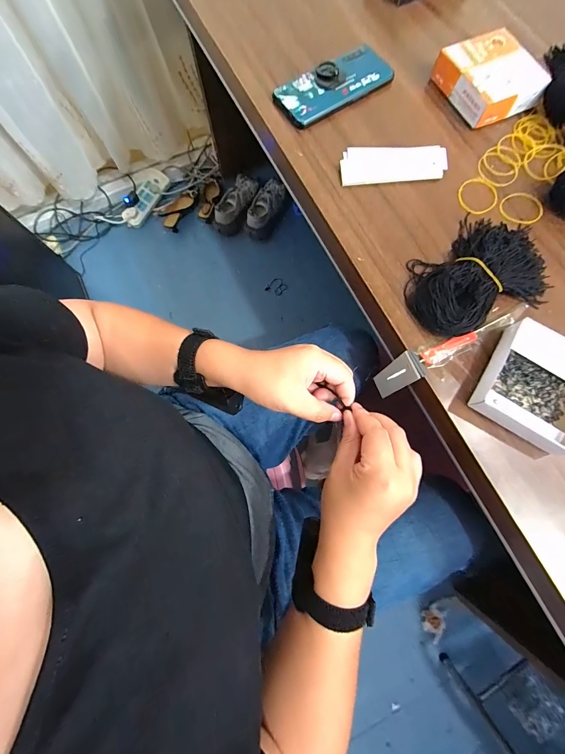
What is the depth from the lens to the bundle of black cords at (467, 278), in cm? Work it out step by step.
Edge pixels: (404, 300), (537, 248)
Physical size across the view ≈ 15.8 cm
Size in the image = √((537 − 404)² + (300 − 248)²) = 143 px
Focal length ≈ 310 px
Depth = focal length × physical size / size in the image = 310 × 15.8 / 143 = 34.3 cm
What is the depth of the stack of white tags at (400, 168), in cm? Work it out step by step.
Edge pixels: (339, 167), (447, 160)
Physical size across the view ≈ 13.8 cm
Size in the image = √((447 − 339)² + (167 − 160)²) = 108 px
Depth = focal length × physical size / size in the image = 310 × 13.8 / 108 = 39.6 cm
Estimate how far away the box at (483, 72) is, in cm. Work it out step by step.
Edge pixels: (459, 41), (520, 114)
Physical size across the view ≈ 12.3 cm
Size in the image = √((520 − 459)² + (114 − 41)²) = 95 px
Depth = focal length × physical size / size in the image = 310 × 12.3 / 95 = 40.1 cm
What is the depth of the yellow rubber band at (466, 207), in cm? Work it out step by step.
Edge pixels: (457, 196), (498, 196)
Physical size across the view ≈ 5.1 cm
Size in the image = 498 − 457 = 41 px
Depth = focal length × physical size / size in the image = 310 × 5.1 / 41 = 38.6 cm
